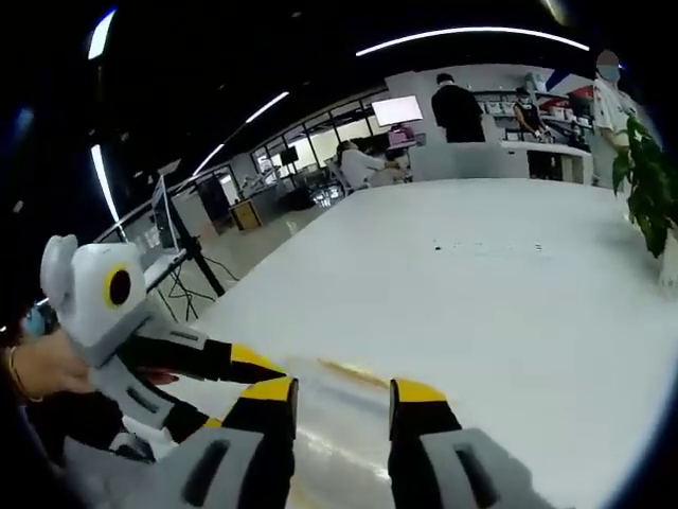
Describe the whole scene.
A wide-angle view looks across a long white table in an office-like room with a dark ceiling and bright strip lights. Black, grey and yellow gripper fingers reach in from the bottom, and a hand on the left holds a similar gripper. Several people are in the background near a counter and desks, and a leafy green plant stands at the right.
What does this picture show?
It shows a gripper's view over a mostly bare white table in an open office, with another hand-held gripper at the left and people in the background.
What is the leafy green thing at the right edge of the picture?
A plant
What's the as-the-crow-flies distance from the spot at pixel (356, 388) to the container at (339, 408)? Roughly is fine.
Somewhere around 3cm.
